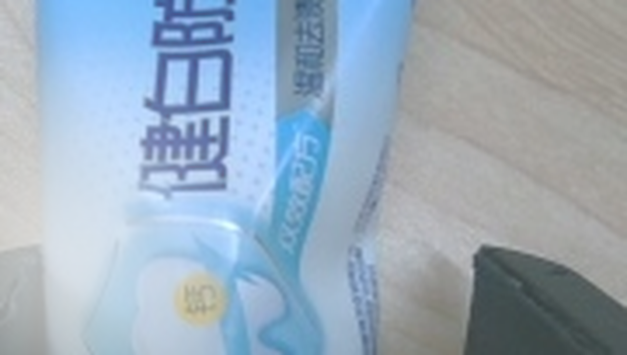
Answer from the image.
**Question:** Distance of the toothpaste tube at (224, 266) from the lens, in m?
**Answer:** approximately 0.083 m

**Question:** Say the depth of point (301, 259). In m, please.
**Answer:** approximately 0.089 m

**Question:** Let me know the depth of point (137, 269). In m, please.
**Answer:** approximately 0.082 m

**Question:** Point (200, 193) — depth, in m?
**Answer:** approximately 0.086 m

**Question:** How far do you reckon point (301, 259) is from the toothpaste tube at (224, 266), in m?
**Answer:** approximately 0.011 m

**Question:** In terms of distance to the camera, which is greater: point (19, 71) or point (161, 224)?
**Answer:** point (19, 71)

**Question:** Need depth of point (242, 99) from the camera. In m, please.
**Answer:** approximately 0.091 m

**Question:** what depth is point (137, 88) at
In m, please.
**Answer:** approximately 0.091 m

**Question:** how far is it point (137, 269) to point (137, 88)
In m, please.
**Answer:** approximately 0.023 m

